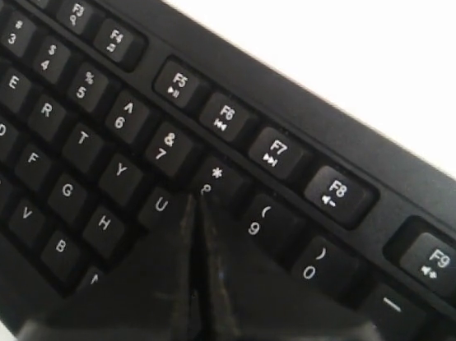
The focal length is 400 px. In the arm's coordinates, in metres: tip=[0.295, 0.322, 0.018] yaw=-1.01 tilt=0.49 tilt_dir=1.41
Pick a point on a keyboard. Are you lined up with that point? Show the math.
Keyboard: at (87, 105)
Spot straight below the gripper: (206, 236)
Gap right in the image ≈ -0.048 m
Gap up in the image ≈ 0.041 m
Image right, in the arm's axes = (cos(yaw), sin(yaw)) = (cos(-1.01), sin(-1.01)) = (0.532, -0.847)
Image up, in the arm's axes = (-sin(yaw), cos(yaw)) = (0.847, 0.532)
Move = gap right * image right + gap up * image up = -0.048 * (0.532, -0.847) + 0.041 * (0.847, 0.532) = (0.009, 0.062) m
Goal = tip + move = (0.295, 0.322) + (0.009, 0.062) = (0.304, 0.384) m
Distance to move = sqrt(0.009^2 + 0.062^2) = 0.063 m
Lined up (within 0.02 m)? 0.063 >= 0.02, so no
